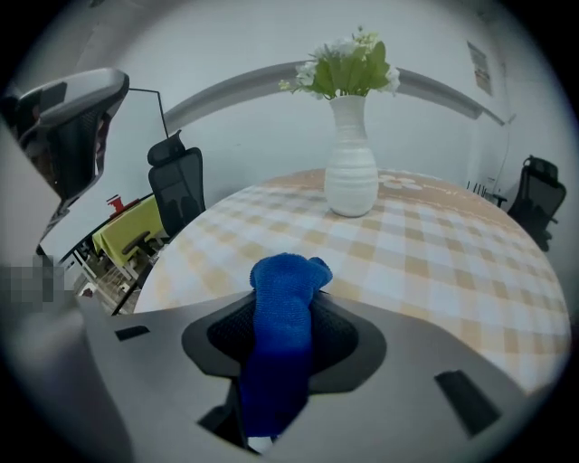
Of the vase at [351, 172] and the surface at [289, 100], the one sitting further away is the surface at [289, 100].
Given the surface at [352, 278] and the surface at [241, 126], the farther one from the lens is the surface at [241, 126].
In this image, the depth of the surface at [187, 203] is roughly 78 centimeters.
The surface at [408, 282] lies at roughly 11 centimeters from the camera.
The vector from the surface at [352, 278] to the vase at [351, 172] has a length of 16 centimeters.
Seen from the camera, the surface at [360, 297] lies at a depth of 12 centimeters.
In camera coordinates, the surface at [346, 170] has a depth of 20 centimeters.
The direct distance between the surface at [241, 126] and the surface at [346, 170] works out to 119 centimeters.
